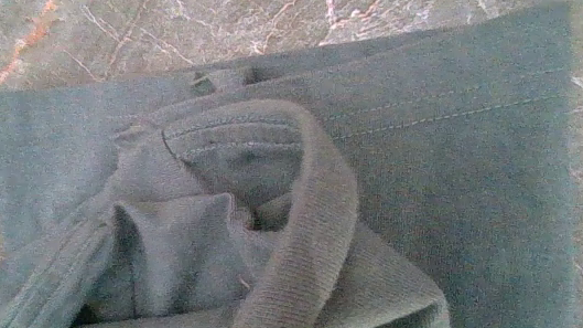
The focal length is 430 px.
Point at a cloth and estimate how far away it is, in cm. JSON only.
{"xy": [351, 209], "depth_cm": 9.4}
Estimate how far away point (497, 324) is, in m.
0.121
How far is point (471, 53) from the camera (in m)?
0.121
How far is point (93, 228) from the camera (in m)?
0.145
